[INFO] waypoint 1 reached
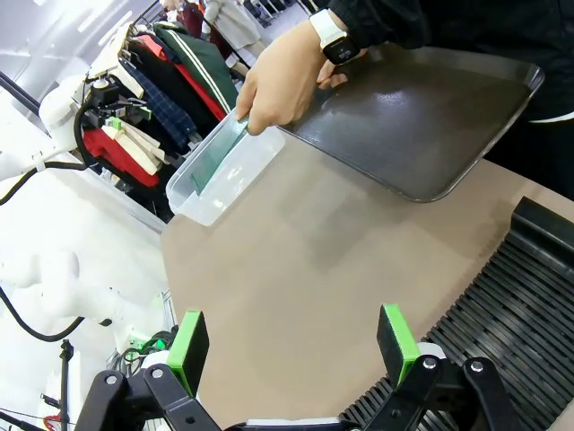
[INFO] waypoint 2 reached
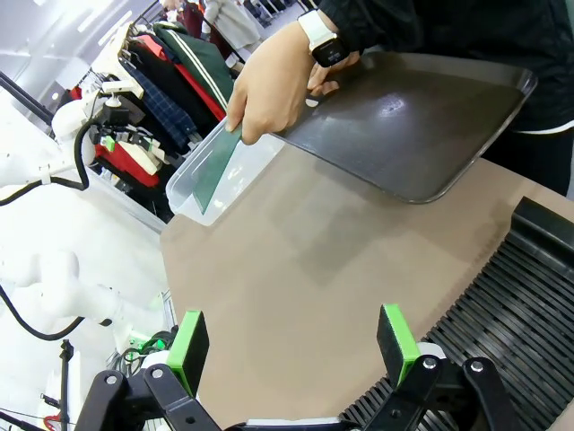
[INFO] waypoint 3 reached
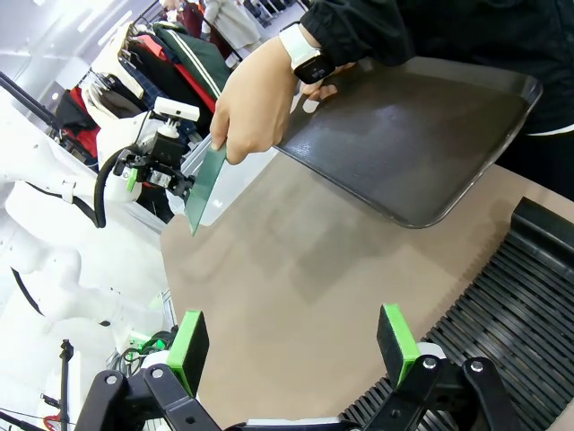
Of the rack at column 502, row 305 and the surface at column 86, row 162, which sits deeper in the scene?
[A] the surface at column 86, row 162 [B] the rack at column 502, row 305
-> A
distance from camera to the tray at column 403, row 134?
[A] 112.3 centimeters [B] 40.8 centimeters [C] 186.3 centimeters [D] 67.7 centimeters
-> B
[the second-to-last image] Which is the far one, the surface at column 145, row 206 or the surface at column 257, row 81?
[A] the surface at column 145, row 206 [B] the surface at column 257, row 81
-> A
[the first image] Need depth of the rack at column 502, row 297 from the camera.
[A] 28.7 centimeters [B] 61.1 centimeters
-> A
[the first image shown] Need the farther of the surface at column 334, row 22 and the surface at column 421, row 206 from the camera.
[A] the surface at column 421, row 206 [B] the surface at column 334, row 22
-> A
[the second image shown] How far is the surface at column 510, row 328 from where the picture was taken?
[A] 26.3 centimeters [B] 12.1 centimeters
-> A
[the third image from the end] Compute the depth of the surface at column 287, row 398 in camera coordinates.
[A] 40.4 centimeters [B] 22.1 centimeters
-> A
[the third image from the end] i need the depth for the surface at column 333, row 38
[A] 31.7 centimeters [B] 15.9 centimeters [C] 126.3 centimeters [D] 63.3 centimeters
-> A
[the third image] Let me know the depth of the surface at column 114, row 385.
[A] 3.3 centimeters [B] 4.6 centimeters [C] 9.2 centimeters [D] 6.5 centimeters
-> C
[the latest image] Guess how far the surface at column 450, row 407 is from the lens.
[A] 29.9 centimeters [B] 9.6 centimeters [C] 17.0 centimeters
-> B
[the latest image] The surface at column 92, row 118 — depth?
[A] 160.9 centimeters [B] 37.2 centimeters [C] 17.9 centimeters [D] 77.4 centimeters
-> A
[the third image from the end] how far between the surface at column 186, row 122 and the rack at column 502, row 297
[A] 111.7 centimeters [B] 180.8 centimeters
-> B
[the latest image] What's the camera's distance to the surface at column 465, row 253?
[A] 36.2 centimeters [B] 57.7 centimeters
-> A
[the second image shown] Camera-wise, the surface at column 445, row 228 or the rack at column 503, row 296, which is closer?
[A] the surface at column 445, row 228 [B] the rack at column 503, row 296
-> B
